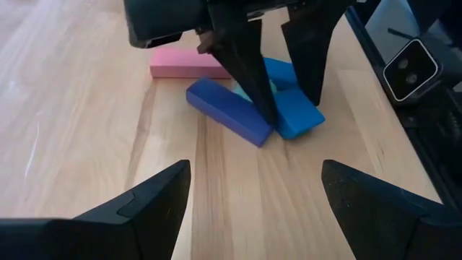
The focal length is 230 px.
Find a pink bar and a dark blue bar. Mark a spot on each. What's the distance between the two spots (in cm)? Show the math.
Pink bar: at (188, 63), depth ≈ 21.7 cm
Dark blue bar: at (227, 112), depth ≈ 18.9 cm
Difference in the image plane ≈ 6.0 cm
Depth difference = 21.7 - 18.9 = 2.8 cm
Straight-line distance = √(difference in the image plane² + depth difference²) = √(6.0² + 2.8²) = 6.6 cm
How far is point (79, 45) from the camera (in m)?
0.236
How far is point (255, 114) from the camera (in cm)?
19.1
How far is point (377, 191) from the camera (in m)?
0.072
